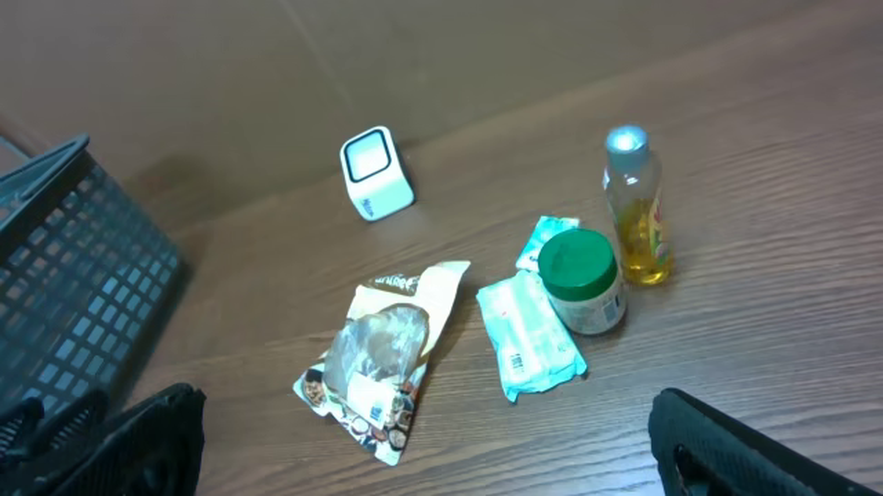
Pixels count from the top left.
> open gripper how much for the teal packet at (541, 360)? [centimeters] Format: JSON
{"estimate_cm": 6.6}
> What size is the green-lidded jar at (577, 263) along its longest edge? [centimeters] Format: JSON
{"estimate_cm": 9.9}
> Figure out the length of the teal packet at (541, 360). [centimeters] Format: JSON
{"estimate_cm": 11.9}
> How far should the jaws open to grab the green-lidded jar at (577, 263)? [centimeters] Format: JSON
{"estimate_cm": 6.2}
> Which is at a greater distance from the camera, the snack pouch at (360, 386) or the green-lidded jar at (577, 263)? Format: JSON
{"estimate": "snack pouch"}
> How far from the camera would you say the teal packet at (541, 360) is? [centimeters] Format: JSON
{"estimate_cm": 41.2}
